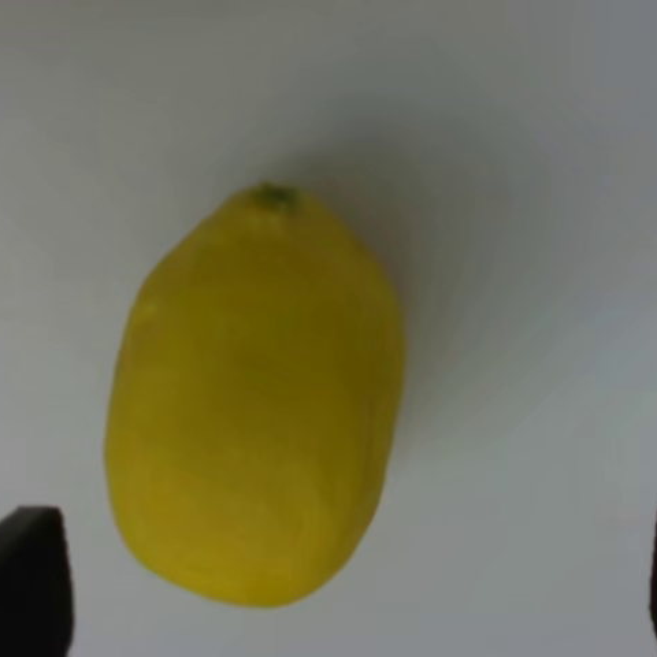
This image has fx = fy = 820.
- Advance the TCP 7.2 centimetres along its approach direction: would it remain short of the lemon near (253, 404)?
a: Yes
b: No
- b
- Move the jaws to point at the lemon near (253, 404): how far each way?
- left: 1.8 centimetres / up: 0.7 centimetres
